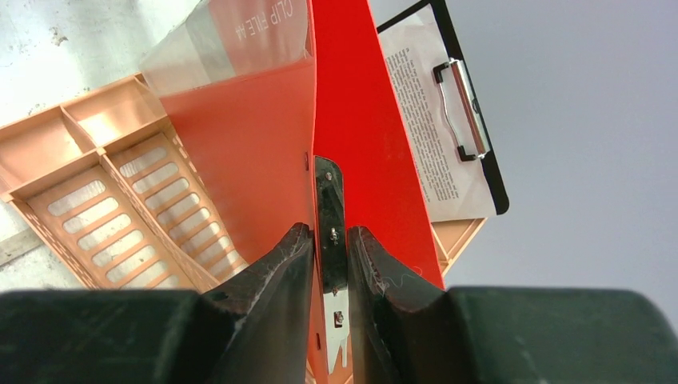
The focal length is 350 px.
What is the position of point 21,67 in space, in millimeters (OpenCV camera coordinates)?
(-343, -135, 373)

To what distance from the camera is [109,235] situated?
40.6cm

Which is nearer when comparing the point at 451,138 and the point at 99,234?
the point at 451,138

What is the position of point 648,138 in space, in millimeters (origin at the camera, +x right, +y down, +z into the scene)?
(300, -51, 330)

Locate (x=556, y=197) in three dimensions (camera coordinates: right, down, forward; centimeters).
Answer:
(26.4, 0.7, 41.2)

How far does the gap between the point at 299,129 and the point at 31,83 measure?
402 mm

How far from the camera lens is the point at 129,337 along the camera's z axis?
0.03 m

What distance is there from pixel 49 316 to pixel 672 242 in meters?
0.48

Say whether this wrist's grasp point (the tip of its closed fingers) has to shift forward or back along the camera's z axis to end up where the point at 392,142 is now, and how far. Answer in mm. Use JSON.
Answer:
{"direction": "forward", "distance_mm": 32}

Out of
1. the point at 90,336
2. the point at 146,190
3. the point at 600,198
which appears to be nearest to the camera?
the point at 90,336

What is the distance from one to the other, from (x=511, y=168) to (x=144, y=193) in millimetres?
466

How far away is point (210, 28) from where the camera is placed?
0.19m

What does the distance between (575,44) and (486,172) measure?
6.36 inches

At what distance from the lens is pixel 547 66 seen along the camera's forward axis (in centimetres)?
37.4

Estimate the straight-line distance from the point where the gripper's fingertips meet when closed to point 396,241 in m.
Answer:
0.06

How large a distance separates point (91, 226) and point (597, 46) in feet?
1.87

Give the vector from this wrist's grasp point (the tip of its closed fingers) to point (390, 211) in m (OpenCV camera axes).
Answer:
(0.033, -0.007, 0.043)

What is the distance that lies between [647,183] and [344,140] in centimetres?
34.6

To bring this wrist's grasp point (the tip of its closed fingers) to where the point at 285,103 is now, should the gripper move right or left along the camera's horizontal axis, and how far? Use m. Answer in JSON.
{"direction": "left", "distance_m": 0.020}

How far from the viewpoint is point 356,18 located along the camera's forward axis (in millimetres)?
159

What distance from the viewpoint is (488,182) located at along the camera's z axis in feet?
1.12

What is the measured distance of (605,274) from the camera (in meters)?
0.40

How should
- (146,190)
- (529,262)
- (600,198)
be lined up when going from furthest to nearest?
(529,262), (146,190), (600,198)

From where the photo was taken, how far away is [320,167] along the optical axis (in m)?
0.14

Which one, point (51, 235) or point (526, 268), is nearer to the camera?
point (51, 235)

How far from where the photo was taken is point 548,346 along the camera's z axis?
30 mm

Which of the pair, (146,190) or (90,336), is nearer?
(90,336)
